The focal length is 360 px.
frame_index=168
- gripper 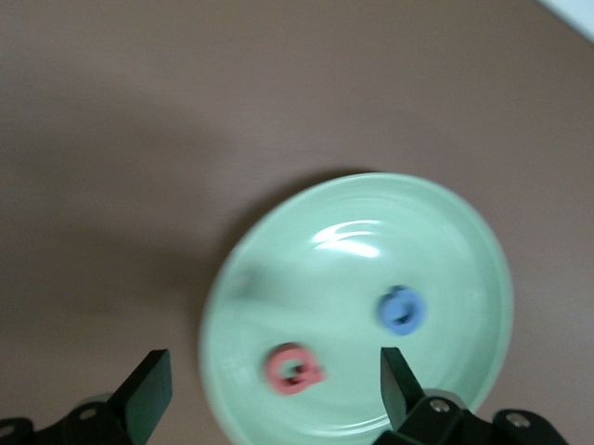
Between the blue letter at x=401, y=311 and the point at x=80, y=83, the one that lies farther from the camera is the blue letter at x=401, y=311.
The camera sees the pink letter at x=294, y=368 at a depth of 9.0 inches.
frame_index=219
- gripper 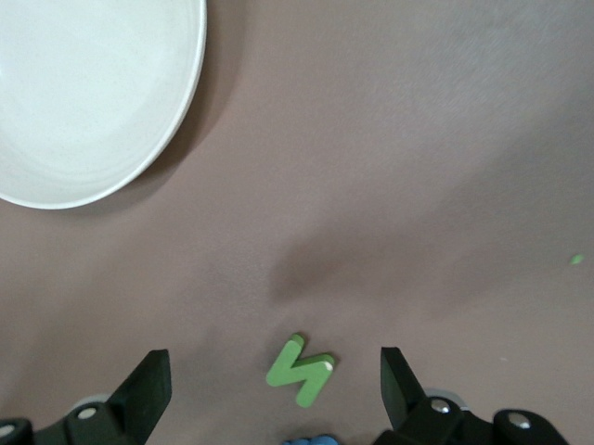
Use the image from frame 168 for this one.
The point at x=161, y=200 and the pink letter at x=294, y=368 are 5.2 inches apart.
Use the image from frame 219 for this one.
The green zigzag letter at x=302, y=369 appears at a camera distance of 7.9 inches.
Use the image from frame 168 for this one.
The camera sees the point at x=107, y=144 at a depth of 7.5 inches.
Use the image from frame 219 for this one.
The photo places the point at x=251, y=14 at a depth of 7.6 inches.
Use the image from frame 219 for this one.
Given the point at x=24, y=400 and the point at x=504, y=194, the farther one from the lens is the point at x=24, y=400.
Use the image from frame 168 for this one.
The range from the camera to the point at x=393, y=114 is 9.0 inches.
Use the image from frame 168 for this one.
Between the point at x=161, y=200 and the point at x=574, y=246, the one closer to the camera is the point at x=161, y=200.
